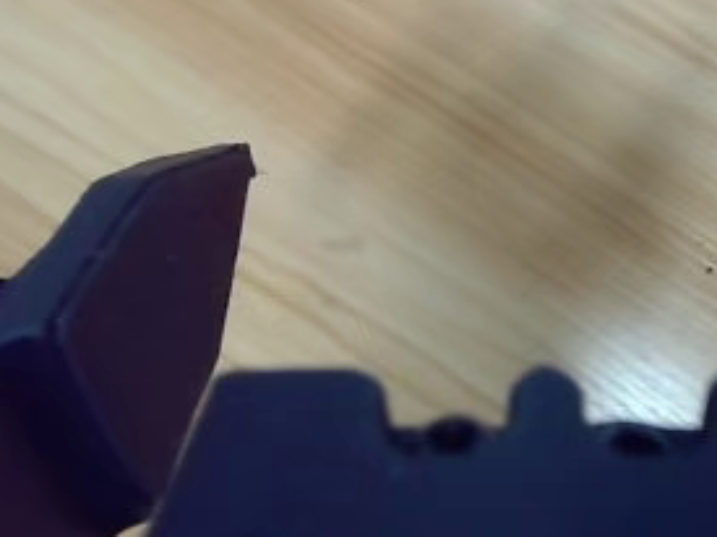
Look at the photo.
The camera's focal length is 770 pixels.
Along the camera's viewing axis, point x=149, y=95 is 29 cm out.
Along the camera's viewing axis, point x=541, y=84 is 26 cm out.
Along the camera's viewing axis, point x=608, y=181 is 26 cm out.
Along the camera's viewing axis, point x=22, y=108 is 31 cm out.
